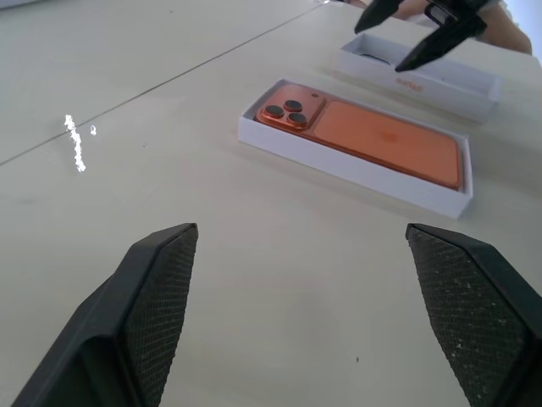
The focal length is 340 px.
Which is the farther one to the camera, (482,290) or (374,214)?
(374,214)

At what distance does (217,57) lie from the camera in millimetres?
381

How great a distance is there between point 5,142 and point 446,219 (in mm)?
309

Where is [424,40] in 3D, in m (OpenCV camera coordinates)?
(0.145, -0.157, 0.311)

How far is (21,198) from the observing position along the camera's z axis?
192 mm

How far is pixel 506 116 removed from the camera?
37.4 cm

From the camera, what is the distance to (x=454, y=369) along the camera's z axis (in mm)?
78

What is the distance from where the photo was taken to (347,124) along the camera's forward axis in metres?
0.266

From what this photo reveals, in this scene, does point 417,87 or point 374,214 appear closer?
point 374,214

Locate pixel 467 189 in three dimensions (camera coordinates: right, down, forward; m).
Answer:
(0.136, -0.011, 0.230)

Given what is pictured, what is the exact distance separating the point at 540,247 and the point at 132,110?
319 mm

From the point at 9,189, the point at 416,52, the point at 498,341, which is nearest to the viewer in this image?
the point at 498,341

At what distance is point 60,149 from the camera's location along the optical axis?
22.8 centimetres

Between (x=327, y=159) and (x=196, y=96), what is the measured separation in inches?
5.61

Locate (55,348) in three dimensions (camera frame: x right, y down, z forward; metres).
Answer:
(-0.038, 0.025, 0.057)

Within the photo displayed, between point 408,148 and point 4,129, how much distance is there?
0.297 m

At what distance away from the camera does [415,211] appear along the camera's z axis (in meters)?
0.232

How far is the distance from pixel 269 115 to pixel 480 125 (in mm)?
241

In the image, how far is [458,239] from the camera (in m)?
0.080

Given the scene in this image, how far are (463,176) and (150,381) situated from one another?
0.825ft

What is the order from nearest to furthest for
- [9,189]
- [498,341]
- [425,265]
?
[498,341]
[425,265]
[9,189]

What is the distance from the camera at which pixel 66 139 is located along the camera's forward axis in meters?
0.236
